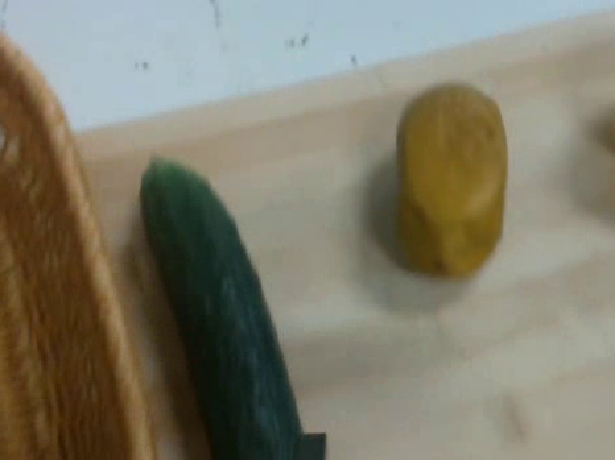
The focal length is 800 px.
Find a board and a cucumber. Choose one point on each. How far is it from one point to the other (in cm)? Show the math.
Board: at (506, 413), depth ≈ 34.9 cm
Cucumber: at (210, 278), depth ≈ 33.5 cm
Gap across the image ≈ 13.9 cm
Depth gap = 34.9 - 33.5 = 1.4 cm
Straight-line distance = sqrt(gap across the image^2 + depth gap^2) = sqrt(13.9^2 + 1.4^2) = 14.0 cm
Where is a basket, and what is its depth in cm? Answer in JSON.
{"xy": [52, 454], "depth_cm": 32.0}
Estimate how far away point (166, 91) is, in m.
0.44
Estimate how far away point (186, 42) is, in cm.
44.9
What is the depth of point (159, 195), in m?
0.36
